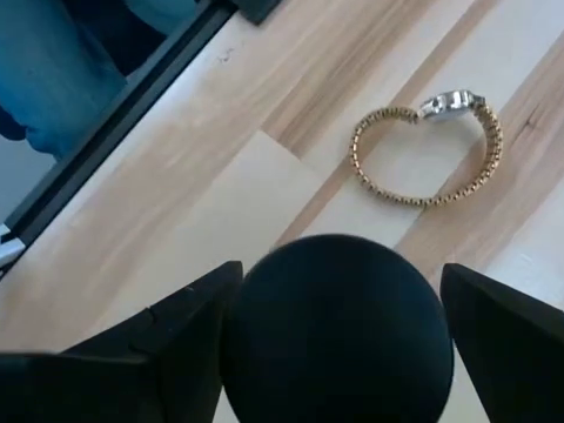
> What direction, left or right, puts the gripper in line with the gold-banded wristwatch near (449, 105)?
right
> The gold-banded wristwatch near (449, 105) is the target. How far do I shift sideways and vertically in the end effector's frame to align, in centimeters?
right: 5.0, then up: 4.2
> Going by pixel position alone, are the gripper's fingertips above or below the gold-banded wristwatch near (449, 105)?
below
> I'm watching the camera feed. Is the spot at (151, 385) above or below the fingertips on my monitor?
below
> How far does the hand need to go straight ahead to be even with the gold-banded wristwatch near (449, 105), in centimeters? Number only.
7.2
